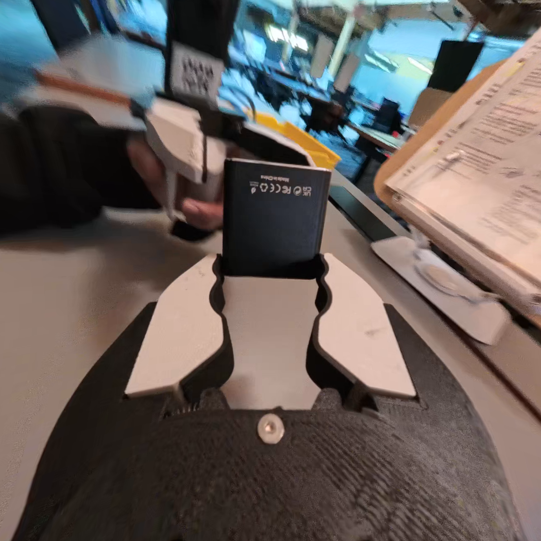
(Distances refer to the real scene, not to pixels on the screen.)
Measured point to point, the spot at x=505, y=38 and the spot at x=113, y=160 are 830.8 cm apart.
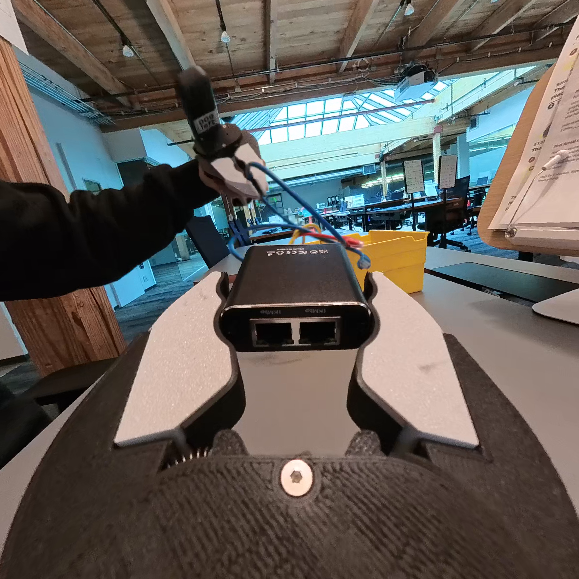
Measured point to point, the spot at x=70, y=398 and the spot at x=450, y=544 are 54.9 cm apart.
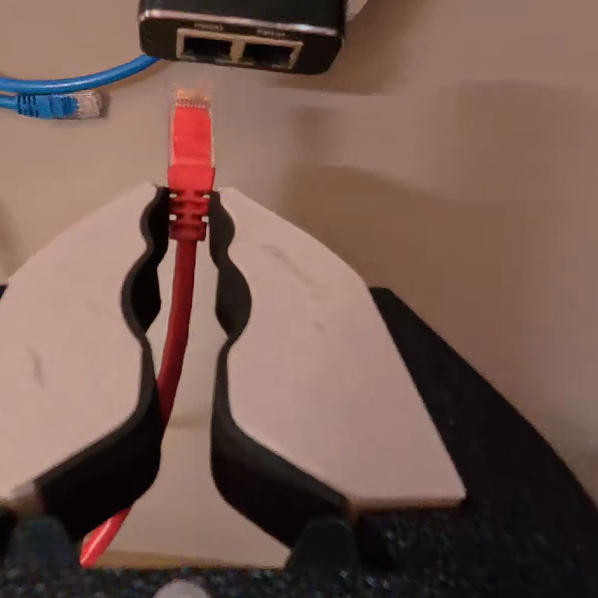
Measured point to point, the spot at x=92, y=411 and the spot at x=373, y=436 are 3.6 cm apart.
